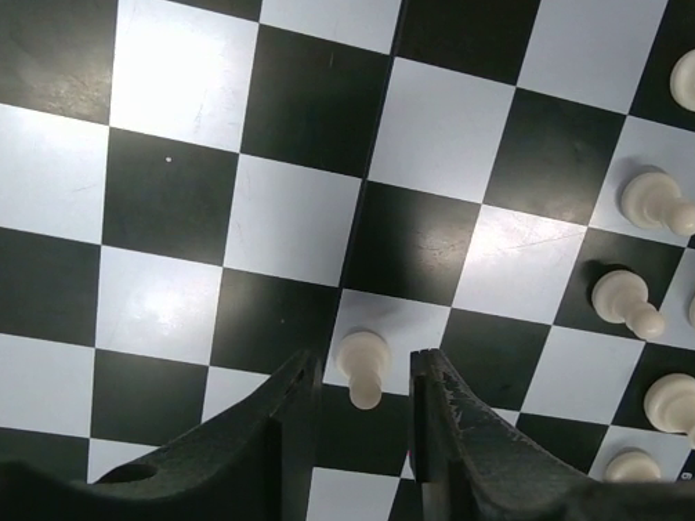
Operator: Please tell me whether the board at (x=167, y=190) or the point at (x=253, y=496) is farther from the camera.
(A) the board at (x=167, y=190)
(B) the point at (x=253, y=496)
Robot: (A)
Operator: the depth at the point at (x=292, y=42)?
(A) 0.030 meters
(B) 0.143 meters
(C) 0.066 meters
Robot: (B)
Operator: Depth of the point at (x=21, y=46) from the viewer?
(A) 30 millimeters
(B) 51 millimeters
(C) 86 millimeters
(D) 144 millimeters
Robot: (D)
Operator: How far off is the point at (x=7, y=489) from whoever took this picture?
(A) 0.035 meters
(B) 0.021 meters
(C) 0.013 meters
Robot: (A)
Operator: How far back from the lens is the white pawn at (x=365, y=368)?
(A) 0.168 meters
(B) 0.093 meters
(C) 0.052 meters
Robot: (A)
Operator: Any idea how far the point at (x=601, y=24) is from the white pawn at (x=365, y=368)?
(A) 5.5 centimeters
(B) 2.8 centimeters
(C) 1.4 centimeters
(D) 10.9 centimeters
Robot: (D)
